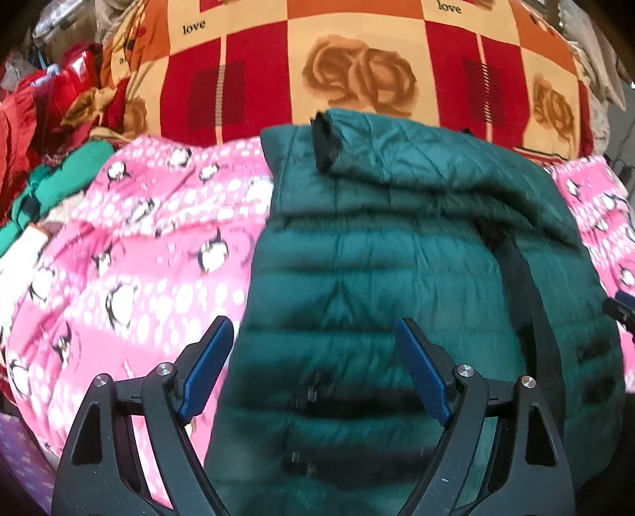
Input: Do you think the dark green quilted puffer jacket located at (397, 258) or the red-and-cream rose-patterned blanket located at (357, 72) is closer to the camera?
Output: dark green quilted puffer jacket
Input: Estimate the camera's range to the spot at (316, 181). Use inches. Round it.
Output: 8
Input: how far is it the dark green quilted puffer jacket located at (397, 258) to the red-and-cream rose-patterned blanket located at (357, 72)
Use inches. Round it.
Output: 14
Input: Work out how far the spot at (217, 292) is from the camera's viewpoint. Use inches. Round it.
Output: 7
